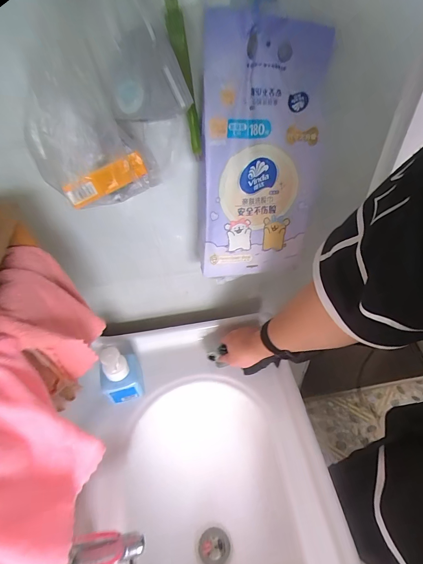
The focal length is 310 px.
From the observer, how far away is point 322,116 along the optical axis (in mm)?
540

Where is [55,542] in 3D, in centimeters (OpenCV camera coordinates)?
(-12.4, 20.8, 24.4)

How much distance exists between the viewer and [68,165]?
0.421 meters

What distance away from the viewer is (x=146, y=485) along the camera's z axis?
0.608 metres

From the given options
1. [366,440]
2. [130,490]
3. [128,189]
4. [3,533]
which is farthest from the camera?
[366,440]

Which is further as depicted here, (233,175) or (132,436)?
(132,436)

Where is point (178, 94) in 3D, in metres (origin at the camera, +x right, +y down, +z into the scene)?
(-0.038, -0.219, 0.382)

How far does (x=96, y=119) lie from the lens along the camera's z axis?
392 millimetres

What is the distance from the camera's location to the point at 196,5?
0.414 metres

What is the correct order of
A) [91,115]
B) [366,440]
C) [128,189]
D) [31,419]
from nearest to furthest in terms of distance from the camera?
1. [31,419]
2. [91,115]
3. [128,189]
4. [366,440]

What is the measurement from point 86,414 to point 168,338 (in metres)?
0.227

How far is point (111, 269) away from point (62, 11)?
414 mm

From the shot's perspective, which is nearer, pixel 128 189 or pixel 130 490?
pixel 128 189

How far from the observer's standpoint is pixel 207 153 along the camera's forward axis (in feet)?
1.529

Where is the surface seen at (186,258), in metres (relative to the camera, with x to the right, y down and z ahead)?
(-0.054, -0.051, 0.704)

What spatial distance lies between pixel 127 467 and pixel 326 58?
2.536 feet

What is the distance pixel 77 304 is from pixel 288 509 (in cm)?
57.7

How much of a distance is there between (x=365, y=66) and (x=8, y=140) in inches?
21.67

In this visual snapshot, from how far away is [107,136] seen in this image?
0.411 metres

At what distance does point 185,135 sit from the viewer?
0.512m

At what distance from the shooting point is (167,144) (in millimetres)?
511

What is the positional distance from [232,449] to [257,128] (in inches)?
24.07
